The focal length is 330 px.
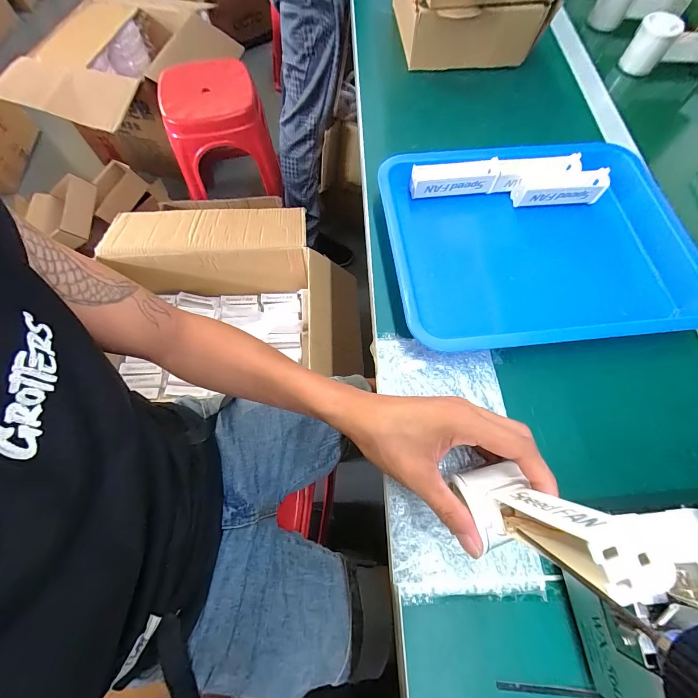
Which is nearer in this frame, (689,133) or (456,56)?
(456,56)

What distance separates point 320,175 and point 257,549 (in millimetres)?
998

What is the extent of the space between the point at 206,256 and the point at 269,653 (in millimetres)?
743

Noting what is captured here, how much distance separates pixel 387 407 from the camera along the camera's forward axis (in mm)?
260

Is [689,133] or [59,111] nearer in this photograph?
[689,133]

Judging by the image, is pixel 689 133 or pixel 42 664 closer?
pixel 42 664

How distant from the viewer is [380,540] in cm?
83.4

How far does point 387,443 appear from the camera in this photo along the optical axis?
246mm

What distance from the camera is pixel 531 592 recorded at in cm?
26.2

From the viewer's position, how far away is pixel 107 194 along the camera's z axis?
3.696 ft

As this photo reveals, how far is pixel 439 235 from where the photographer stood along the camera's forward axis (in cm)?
45.0

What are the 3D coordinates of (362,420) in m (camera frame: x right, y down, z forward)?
(0.011, 0.057, 0.259)

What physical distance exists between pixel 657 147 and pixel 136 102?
158.7 cm

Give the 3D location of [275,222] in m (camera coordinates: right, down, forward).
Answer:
(-0.192, -0.329, 0.847)

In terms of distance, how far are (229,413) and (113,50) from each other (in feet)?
5.76

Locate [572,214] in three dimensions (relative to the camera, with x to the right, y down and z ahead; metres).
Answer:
(0.290, -0.175, 0.423)

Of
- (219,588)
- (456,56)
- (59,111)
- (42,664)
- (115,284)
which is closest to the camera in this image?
(42,664)

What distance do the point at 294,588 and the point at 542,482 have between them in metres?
0.37

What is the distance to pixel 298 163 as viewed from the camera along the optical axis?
3.250ft

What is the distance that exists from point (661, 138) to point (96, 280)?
0.97 meters

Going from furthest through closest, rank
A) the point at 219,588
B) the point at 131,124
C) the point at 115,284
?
the point at 131,124, the point at 219,588, the point at 115,284

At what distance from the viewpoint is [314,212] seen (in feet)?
3.71

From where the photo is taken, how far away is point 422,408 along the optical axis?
0.25 metres
